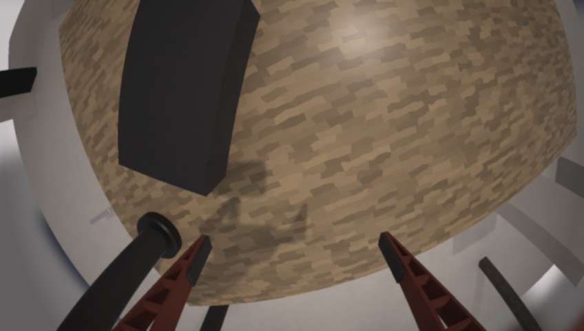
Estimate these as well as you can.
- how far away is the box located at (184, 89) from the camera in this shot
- Approximately 6.8 in.
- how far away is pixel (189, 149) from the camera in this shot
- Approximately 7.5 in.
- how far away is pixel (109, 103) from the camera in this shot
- Approximately 9.5 in.
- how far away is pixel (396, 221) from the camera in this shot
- Approximately 10.6 in.
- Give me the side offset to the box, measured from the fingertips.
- Left 4.1 in.
